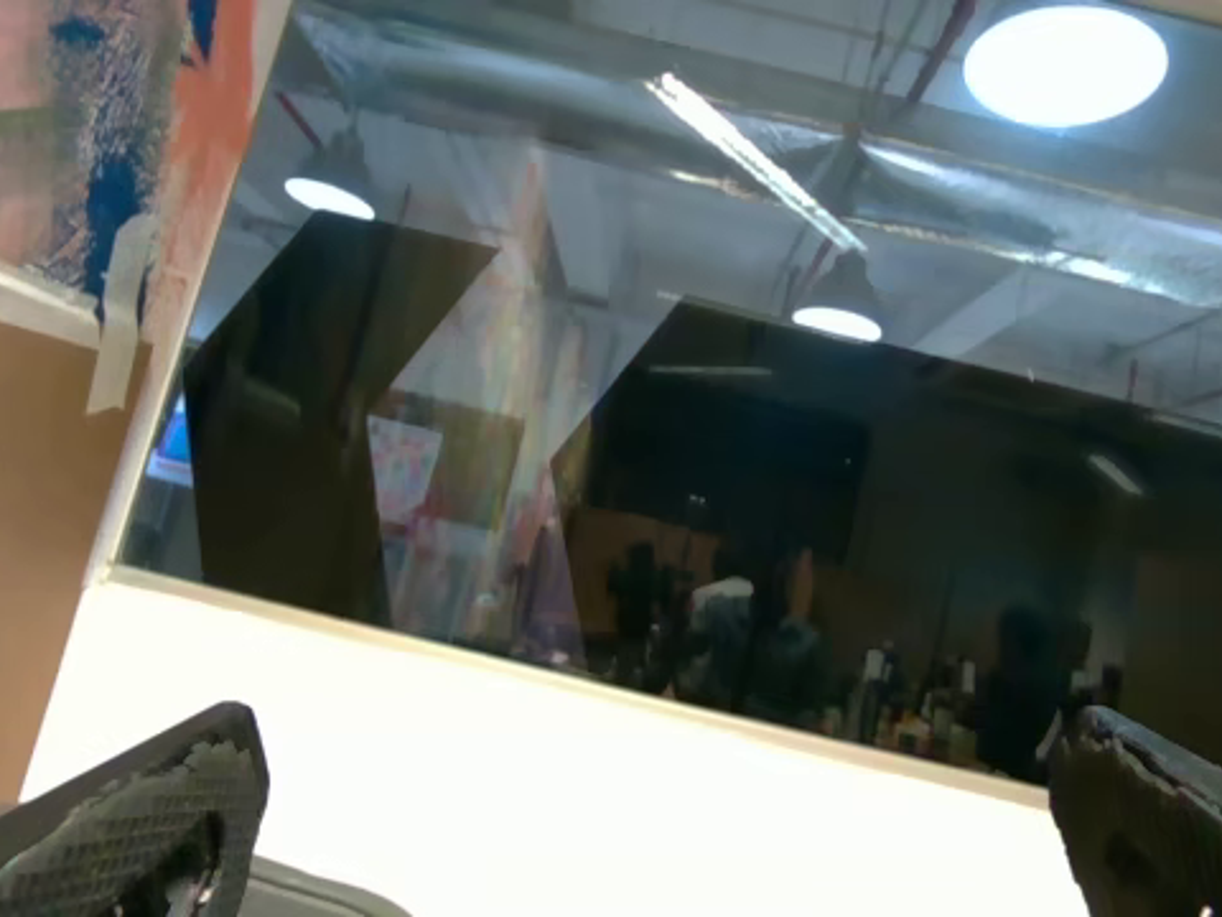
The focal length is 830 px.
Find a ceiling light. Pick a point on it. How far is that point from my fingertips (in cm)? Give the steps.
Where the fingertips would meet: pixel (647, 753), depth ≈ 9.5 cm
Ceiling light: pixel (1070, 62), depth ≈ 92.0 cm
Forward = object depth − fingertip depth = 92.0 − 9.5 = 82.5 cm
Right of the fingertips ≈ 46.7 cm
Down from the fingertips ≈ -48.1 cm
Total distance = √(forward² + right² + down²) = √(82.5² + 46.7² + (-48.1)²) = 106.3 cm
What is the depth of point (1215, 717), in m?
0.878
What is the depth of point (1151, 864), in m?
0.080
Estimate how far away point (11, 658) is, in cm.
73.9
